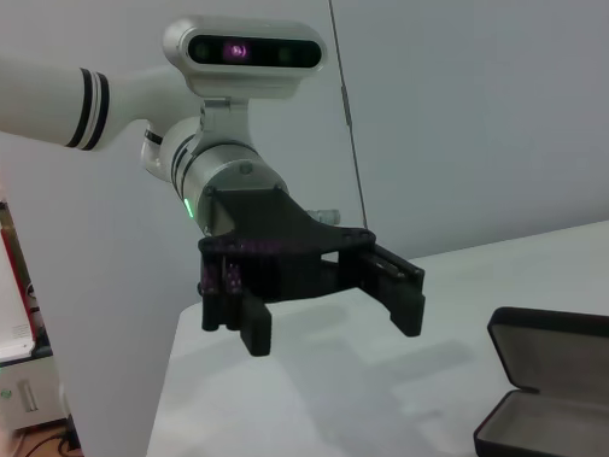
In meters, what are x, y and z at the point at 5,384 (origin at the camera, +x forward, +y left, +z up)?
(1.986, 0.792, -0.413)

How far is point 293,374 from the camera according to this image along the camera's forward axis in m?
0.59

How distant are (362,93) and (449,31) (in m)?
0.10

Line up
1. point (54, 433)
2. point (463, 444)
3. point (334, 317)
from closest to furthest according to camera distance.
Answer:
point (463, 444)
point (334, 317)
point (54, 433)

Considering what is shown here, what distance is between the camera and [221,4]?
70.4 cm

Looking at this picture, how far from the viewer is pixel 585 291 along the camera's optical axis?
0.65 metres

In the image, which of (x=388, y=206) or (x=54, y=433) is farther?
(x=54, y=433)

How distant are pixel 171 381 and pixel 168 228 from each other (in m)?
0.21

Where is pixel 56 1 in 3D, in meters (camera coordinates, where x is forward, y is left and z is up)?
(0.700, 0.234, 0.214)

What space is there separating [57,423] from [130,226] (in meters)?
1.45

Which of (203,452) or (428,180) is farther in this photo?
(428,180)

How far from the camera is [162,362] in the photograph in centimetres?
82.9

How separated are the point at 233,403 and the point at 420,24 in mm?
408

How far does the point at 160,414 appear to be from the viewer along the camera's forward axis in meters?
0.56

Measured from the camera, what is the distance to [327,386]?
56.2cm

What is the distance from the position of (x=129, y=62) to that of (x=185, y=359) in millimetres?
295

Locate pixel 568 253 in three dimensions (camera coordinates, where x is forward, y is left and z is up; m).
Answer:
(0.740, -0.269, -0.026)

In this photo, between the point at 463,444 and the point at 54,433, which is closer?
the point at 463,444

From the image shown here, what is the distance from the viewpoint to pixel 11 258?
6.550ft

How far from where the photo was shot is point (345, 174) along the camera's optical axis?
76.5 cm

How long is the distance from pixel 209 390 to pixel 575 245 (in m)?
0.41

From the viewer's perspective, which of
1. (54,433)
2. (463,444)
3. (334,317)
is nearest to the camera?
(463,444)

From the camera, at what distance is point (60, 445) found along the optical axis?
6.291 ft
